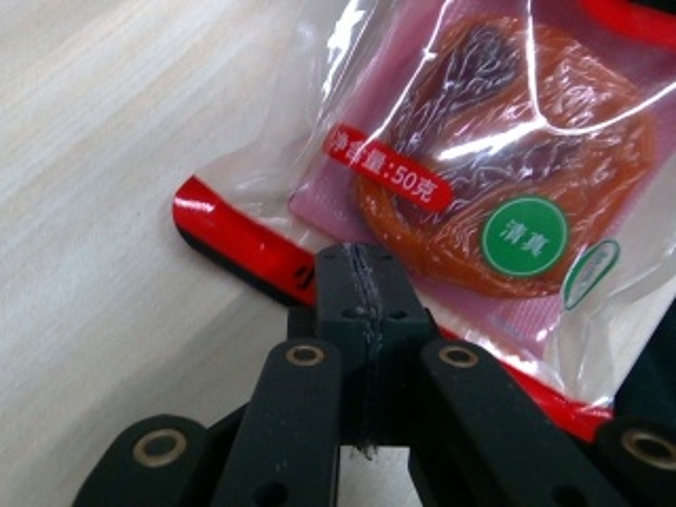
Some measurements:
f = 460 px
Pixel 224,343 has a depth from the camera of 0.111 meters.
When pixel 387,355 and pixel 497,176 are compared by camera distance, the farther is pixel 497,176.
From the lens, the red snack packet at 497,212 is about 0.115 meters away.
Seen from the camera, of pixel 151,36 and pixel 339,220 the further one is pixel 151,36.
